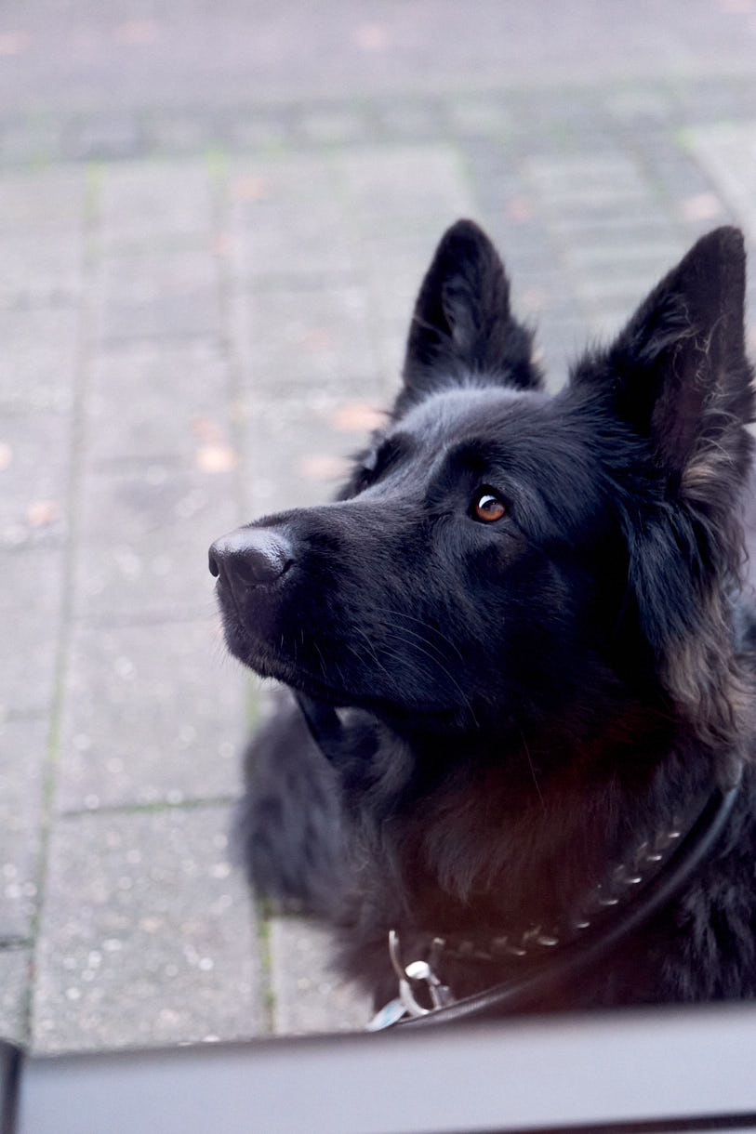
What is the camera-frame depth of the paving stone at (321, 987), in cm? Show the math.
Opposite edges: (299, 920), (299, 1033)
Physical size parallel to the image plane ≈ 23.4 cm
Size in pixels = 1033 − 920 = 113 px
Focal length ≈ 1210 px
Distance from the camera = focal length × physical size ÷ size in pixels = 1210 × 23.4 ÷ 113 = 250.6 cm
